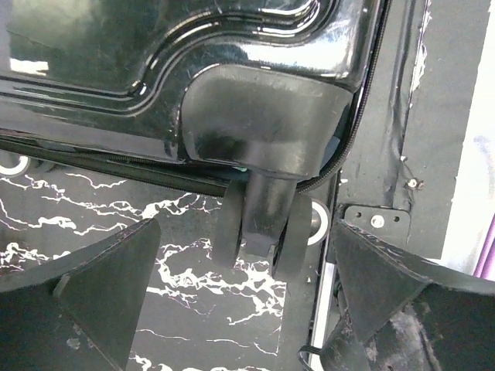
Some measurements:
Q: Would you say the black wheel seen at [291, 239] is wider than 3.2cm? (yes/no)
A: No
Q: What's the physical length of the black wheel seen at [291, 239]? No need to be exact. Reply in plain English.
A: Roughly 5cm.
